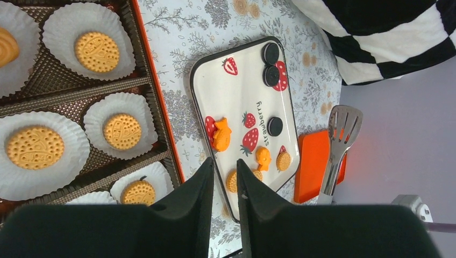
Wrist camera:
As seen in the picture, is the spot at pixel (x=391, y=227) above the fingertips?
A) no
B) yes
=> A) no
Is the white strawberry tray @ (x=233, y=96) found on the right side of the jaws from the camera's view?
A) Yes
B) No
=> A) Yes
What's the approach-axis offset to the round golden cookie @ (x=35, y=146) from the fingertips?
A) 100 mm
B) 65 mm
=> B) 65 mm
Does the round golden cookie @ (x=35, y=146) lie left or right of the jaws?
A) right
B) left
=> B) left
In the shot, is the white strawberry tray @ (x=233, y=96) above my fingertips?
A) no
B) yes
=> B) yes
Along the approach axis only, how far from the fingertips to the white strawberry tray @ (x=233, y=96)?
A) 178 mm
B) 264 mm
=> B) 264 mm
